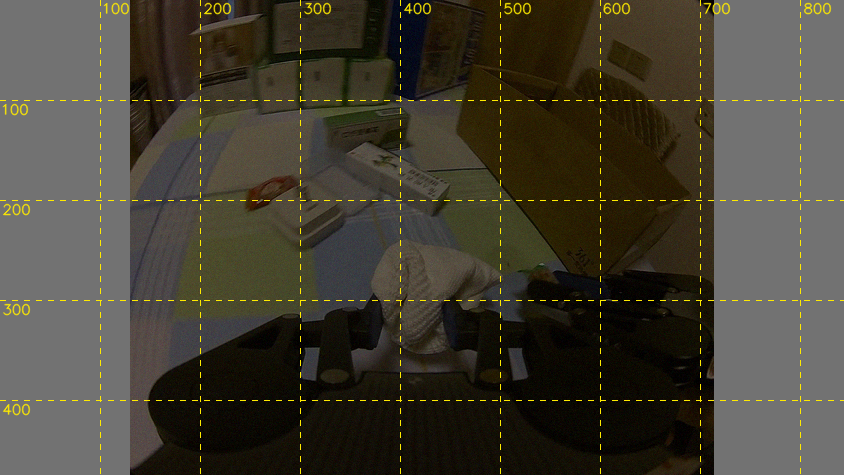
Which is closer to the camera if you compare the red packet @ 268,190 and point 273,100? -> Looks like the red packet @ 268,190.
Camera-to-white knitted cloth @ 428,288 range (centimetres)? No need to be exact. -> The camera is 14 cm from the white knitted cloth @ 428,288.
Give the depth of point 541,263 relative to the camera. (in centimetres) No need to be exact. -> About 29 cm from the camera.
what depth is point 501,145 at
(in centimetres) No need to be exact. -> It's 35 cm away.
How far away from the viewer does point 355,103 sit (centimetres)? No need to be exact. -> 47 cm or so.
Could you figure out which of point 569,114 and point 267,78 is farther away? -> The more distant is point 569,114.
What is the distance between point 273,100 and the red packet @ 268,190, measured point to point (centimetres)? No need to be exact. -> It comes to 24 cm.
